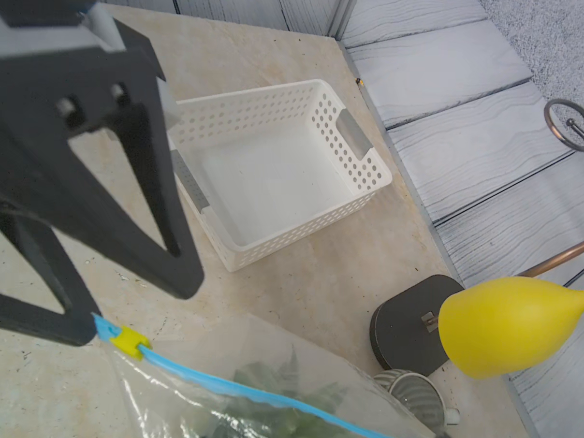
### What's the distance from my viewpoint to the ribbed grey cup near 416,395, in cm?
It's roughly 35.1 cm from the lens.

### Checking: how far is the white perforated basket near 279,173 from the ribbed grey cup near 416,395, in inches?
14.0 in

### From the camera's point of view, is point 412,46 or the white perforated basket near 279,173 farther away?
I think point 412,46.

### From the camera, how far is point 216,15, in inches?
It's about 27.7 in away.

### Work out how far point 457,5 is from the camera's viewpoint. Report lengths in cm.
57.6 cm.

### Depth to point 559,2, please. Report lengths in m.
I'd say 0.460 m.

